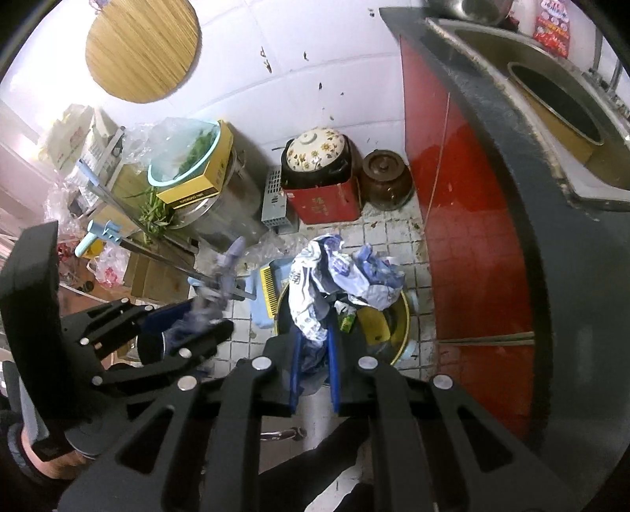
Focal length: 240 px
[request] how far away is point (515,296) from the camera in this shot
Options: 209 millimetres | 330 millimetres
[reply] 209 millimetres
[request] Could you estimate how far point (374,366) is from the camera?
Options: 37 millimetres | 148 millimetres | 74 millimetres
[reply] 74 millimetres
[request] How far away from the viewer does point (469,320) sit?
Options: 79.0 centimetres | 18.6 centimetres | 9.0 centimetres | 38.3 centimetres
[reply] 38.3 centimetres
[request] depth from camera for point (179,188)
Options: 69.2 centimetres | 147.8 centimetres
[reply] 69.2 centimetres
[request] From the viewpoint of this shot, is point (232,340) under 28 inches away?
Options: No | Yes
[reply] No
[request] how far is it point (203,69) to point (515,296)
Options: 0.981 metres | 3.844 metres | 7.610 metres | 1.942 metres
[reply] 0.981 metres
